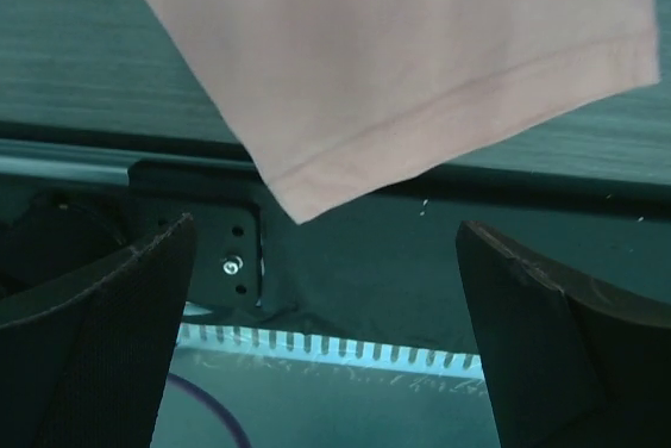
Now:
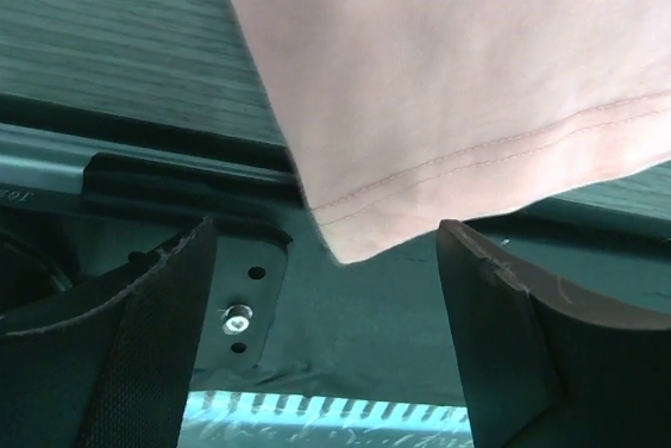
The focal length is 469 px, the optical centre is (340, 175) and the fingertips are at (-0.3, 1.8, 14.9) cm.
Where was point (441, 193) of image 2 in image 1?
[358, 165]
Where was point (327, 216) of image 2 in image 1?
[277, 188]
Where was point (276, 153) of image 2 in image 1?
[241, 148]
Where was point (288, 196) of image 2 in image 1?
[254, 177]
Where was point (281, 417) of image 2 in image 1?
[293, 353]
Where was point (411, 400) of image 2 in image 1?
[392, 342]
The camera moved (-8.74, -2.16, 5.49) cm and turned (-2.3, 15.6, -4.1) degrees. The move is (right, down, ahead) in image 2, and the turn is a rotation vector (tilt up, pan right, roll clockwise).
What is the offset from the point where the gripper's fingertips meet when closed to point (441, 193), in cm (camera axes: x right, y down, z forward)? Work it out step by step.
Match in image 1: (358, 165)
Lens distortion: small
With the camera's turn undone = (358, 165) rotated by (2.3, -15.6, 4.1) degrees = (230, 142)
Shift in x = 230 - 441 = -211 px
Pixels from centre = 230 - 340 = -110 px
Depth = (focal length * move right - pixels from centre * move ahead) / shift = (469 * (-8.74) - (-110) * 5.49) / (-211) = (-4099.06 - (-603.9)) / (-211) = -3495.16 / (-211) = 16.6 cm
Right of the camera = (x - centre x) * depth / focal length = (441 - 340) * 16.6 / 469 = 3.6 cm
Down from the camera = (y - centre y) * depth / focal length = (193 - 175) * 16.6 / 469 = 0.6 cm
From the fingertips = (right, down, depth) - fingertips = (3.6, 0.6, 16.6) - (-0.3, 1.8, 14.9) = (3.9, -1.2, 1.7) cm
Between the fingers? no
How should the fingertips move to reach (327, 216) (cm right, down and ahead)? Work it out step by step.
Match in image 1: (277, 188)
Lens distortion: small
With the camera's turn undone = (277, 188) rotated by (2.3, -15.6, 4.1) degrees = (138, 160)
Shift in x = 138 - 327 = -189 px
Pixels from centre = 138 - 340 = -202 px
Depth = (focal length * move right - pixels from centre * move ahead) / shift = (469 * (-8.74) - (-202) * 5.49) / (-189) = (-4099.06 - (-1108.98)) / (-189) = -2990.08 / (-189) = 15.8 cm
Right of the camera = (x - centre x) * depth / focal length = (327 - 340) * 15.8 / 469 = -0.4 cm
Down from the camera = (y - centre y) * depth / focal length = (216 - 175) * 15.8 / 469 = 1.4 cm
From the fingertips = (right, down, depth) - fingertips = (-0.4, 1.4, 15.8) - (-0.3, 1.8, 14.9) = (-0.1, -0.4, 0.9) cm
Between the fingers? maybe
